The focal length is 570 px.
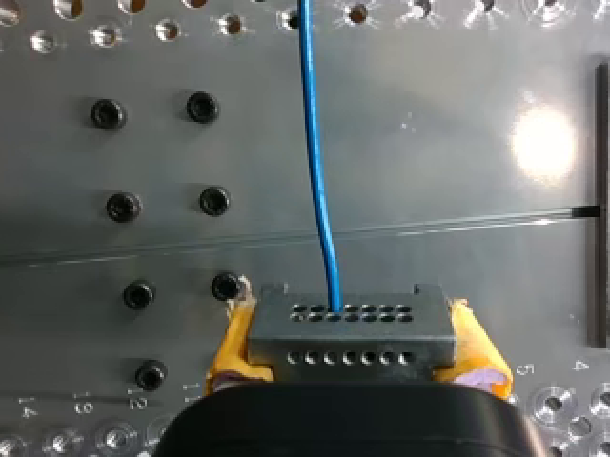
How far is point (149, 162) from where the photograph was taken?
0.640ft

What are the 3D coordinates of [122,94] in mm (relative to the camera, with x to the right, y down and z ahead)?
(-59, -43, 192)

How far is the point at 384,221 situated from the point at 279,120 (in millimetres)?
49

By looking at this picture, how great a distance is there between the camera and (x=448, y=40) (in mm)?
183

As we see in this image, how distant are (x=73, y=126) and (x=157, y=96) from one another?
0.097 feet

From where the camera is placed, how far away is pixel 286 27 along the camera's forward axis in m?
0.185

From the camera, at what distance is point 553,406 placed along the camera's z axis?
0.665 feet

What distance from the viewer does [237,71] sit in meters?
0.189

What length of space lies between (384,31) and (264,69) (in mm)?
40

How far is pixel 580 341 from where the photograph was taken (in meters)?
0.198

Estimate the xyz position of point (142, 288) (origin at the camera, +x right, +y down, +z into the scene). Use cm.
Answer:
(-5.5, 2.1, 20.0)

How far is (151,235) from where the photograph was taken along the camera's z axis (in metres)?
0.199

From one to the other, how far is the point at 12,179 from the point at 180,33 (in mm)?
74

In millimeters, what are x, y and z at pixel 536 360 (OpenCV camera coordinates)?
(83, 47, 200)

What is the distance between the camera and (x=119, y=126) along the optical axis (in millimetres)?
192

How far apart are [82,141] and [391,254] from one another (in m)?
0.109

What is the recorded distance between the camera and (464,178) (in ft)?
0.624

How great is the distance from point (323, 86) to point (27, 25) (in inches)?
3.74
